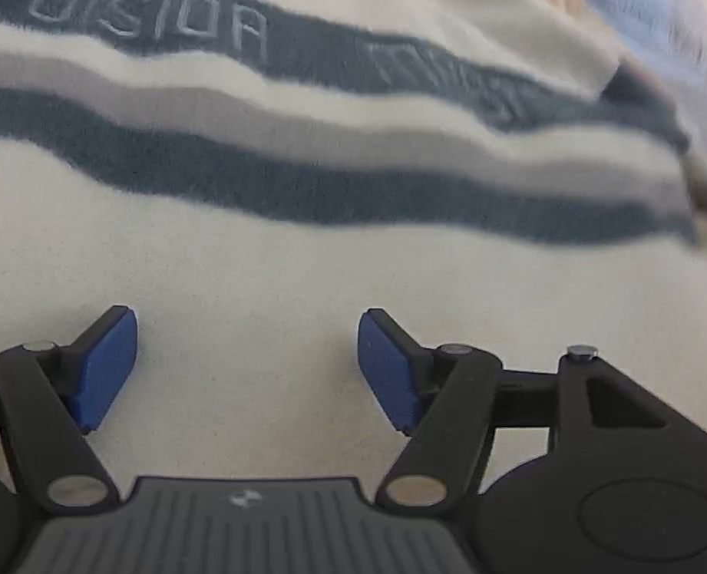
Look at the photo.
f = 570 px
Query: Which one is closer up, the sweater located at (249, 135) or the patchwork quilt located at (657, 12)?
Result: The sweater
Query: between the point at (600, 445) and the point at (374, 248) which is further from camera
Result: The point at (374, 248)
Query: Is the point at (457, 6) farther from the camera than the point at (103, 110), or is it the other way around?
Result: The point at (457, 6)
